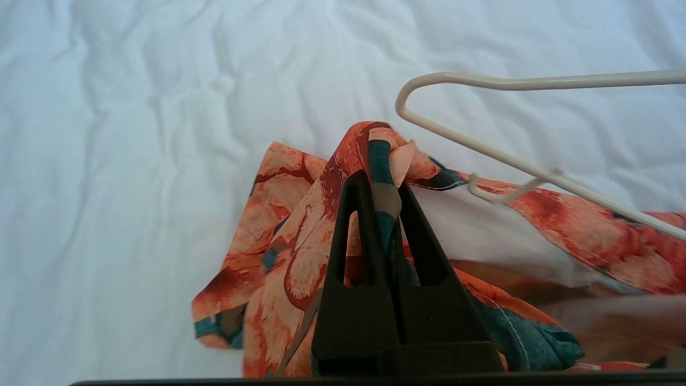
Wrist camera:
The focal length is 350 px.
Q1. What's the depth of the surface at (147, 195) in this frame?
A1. 11 inches.

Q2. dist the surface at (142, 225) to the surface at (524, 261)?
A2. approx 12 inches

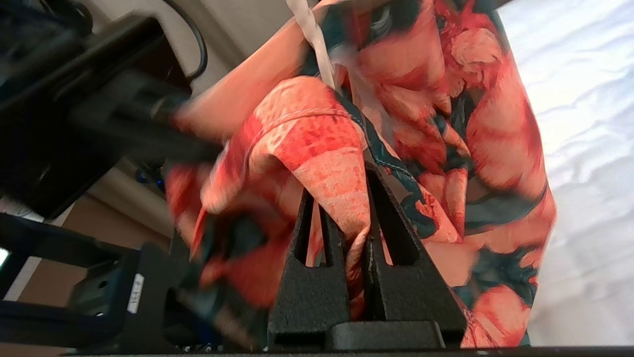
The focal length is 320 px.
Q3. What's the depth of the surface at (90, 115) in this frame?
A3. 6 inches.

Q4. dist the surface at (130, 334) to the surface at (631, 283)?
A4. approx 19 inches

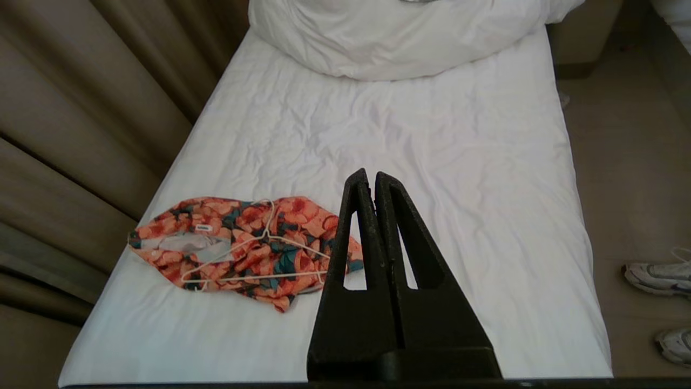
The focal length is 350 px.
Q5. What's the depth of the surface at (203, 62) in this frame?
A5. 73 inches.

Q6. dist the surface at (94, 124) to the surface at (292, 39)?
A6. approx 32 inches

